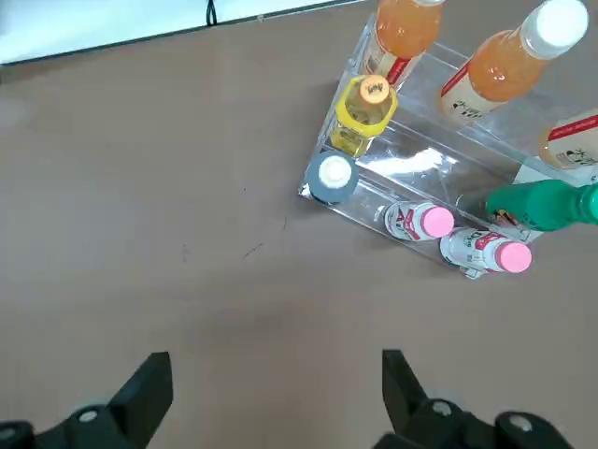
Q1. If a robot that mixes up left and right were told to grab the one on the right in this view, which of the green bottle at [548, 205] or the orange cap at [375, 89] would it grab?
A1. The orange cap.

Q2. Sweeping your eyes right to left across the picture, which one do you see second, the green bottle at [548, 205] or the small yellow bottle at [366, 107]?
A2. The small yellow bottle.

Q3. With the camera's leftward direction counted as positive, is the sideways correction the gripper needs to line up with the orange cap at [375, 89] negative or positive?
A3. Negative.

